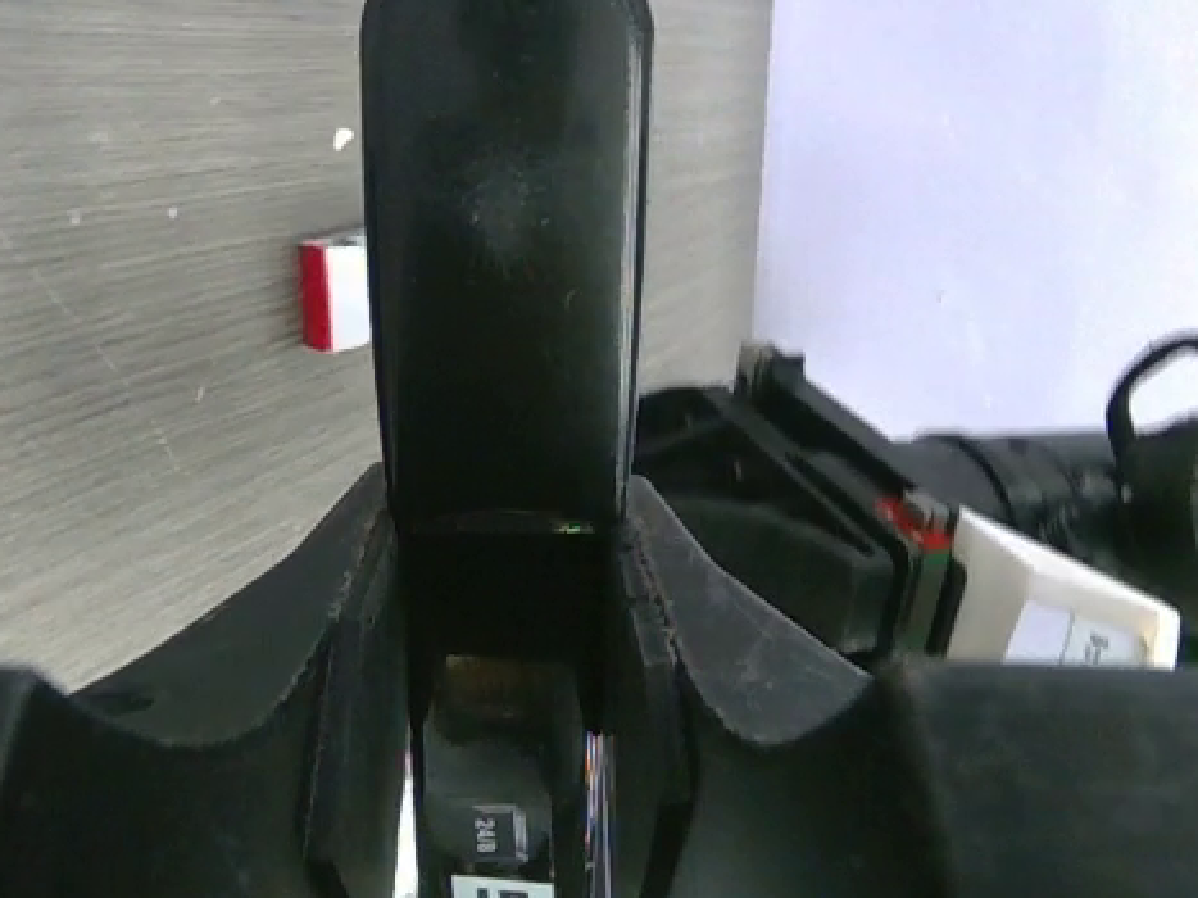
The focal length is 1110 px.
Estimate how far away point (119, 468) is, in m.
0.314
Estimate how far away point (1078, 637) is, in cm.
23.1
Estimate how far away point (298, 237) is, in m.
0.371
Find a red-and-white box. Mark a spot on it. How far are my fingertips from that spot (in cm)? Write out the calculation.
Where the fingertips would meet: at (498, 479), depth ≈ 14.9 cm
Red-and-white box: at (332, 255), depth ≈ 36.4 cm
Forward = object depth − fingertip depth = 36.4 − 14.9 = 21.5 cm
Right of the fingertips ≈ -5.8 cm
Down from the fingertips ≈ -4.8 cm
Straight-line distance = √(forward² + right² + down²) = √(21.5² + (-5.8)² + (-4.8)²) = 22.8 cm
